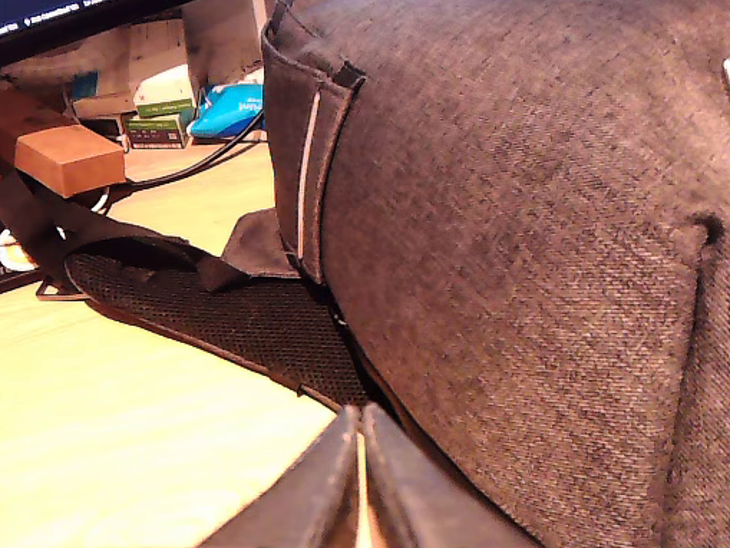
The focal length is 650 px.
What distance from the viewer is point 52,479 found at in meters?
0.32

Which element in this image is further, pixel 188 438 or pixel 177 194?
pixel 177 194

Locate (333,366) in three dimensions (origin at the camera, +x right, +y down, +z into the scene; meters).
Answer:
(-0.017, 0.049, 0.342)

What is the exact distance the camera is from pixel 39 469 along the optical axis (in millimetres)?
321

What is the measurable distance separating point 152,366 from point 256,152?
27.9cm

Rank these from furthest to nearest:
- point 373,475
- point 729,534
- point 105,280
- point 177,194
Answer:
point 177,194
point 105,280
point 729,534
point 373,475

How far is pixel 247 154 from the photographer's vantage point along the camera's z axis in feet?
1.95

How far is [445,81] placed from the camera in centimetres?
26.2

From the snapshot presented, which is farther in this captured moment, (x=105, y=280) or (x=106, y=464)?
(x=105, y=280)

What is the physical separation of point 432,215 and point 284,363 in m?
0.14

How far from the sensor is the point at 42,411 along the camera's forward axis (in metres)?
0.35

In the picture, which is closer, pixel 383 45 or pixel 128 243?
pixel 383 45

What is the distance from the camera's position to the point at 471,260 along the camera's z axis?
0.24 meters

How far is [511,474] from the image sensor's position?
230 mm

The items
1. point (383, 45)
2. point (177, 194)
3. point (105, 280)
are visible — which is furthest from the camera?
point (177, 194)

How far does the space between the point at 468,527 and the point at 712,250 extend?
0.458 feet

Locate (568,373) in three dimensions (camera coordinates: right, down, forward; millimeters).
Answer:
(66, 32, 213)

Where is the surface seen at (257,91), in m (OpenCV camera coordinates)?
(-0.107, -0.182, 0.647)

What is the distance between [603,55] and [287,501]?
0.20 m

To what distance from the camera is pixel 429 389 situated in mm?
260

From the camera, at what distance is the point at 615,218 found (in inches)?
7.94

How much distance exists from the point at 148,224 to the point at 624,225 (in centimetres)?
40.7

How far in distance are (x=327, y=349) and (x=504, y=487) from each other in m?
0.14
